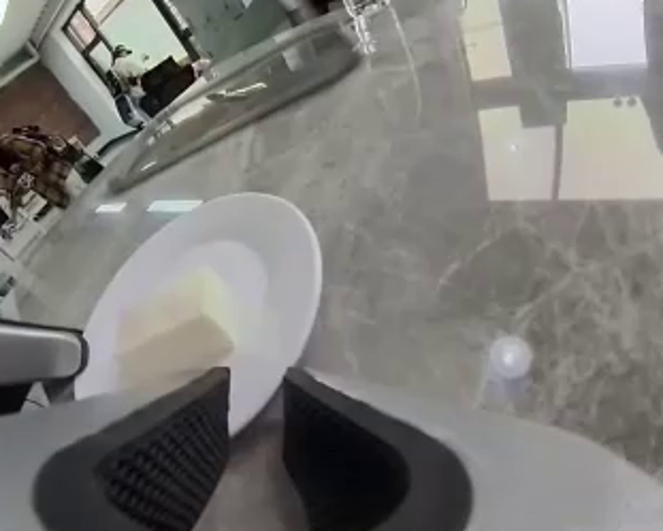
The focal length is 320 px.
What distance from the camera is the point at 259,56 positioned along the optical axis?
1.555ft

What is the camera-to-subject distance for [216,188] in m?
0.236

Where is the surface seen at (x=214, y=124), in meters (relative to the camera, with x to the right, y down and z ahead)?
(-0.136, -0.167, 0.336)

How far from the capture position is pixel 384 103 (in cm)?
21.9

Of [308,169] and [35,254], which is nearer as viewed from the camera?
[308,169]

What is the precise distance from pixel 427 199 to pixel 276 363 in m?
0.101

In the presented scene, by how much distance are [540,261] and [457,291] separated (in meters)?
0.033

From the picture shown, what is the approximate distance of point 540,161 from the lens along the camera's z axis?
140 millimetres

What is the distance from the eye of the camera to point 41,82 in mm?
3374

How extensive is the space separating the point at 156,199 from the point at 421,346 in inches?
10.58

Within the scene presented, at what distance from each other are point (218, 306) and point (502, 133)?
0.552 feet

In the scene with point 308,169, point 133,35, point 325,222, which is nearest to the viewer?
point 325,222

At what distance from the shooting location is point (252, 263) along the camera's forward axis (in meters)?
0.148

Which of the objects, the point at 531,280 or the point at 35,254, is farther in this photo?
the point at 35,254

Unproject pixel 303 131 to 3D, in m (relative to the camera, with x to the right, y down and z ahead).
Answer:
(-0.019, -0.106, 0.239)

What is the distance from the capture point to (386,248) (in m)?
0.145

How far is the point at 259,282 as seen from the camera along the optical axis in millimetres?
143

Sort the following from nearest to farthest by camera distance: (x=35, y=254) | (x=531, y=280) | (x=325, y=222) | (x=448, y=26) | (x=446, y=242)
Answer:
1. (x=531, y=280)
2. (x=446, y=242)
3. (x=325, y=222)
4. (x=448, y=26)
5. (x=35, y=254)

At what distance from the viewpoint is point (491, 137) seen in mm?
160

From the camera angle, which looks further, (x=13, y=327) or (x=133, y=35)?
(x=133, y=35)

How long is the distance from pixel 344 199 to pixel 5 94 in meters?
6.433

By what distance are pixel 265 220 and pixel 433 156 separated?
0.097 metres

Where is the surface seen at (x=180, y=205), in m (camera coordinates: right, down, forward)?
(-0.126, -0.048, 0.245)
